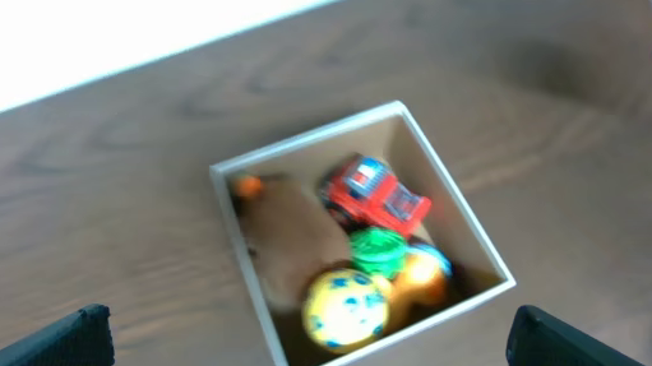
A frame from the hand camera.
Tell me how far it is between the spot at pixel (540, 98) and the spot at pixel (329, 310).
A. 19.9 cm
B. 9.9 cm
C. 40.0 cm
C
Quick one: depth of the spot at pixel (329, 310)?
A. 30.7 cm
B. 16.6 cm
A
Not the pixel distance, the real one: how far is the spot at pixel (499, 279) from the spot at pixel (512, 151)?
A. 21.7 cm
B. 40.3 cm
A
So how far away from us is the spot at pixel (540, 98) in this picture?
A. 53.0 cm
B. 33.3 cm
A
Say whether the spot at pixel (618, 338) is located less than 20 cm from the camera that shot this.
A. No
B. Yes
A
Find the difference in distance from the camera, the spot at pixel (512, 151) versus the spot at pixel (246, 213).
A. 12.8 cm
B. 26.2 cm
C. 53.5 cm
A
